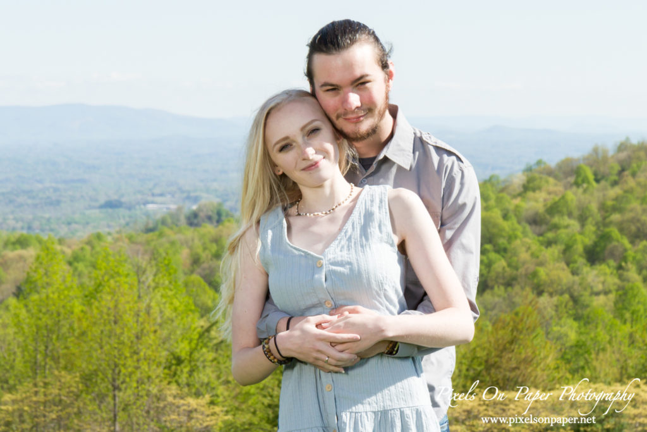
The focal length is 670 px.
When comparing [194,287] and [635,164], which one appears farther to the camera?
[635,164]

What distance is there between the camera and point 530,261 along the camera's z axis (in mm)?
41125

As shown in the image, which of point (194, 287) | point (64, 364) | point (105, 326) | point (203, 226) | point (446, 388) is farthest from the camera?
point (203, 226)

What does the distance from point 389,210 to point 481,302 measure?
3268cm

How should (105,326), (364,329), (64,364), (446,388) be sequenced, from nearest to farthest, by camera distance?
(364,329), (446,388), (105,326), (64,364)

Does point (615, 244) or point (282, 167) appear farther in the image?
point (615, 244)

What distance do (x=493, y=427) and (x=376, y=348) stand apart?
13.4 m

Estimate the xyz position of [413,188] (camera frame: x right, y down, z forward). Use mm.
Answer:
(371, -115, 2775)

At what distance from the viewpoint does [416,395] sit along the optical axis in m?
2.40

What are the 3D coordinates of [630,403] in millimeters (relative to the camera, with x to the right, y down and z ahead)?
(6270, 3828, 13727)

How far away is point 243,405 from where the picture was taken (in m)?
21.0

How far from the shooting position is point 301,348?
91.7 inches

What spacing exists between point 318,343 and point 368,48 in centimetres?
123

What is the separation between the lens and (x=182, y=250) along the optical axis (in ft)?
161

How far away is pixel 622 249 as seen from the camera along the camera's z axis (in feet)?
140

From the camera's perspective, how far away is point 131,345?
2036cm

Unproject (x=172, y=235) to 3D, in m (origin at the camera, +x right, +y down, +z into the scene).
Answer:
(-12.35, 1.60, 54.94)

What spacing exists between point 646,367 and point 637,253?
2212 cm

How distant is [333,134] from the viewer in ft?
8.74

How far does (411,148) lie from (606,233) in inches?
1747

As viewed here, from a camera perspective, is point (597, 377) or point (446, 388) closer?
point (446, 388)

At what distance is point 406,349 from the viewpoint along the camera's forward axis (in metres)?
2.37

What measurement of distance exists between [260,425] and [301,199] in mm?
15692
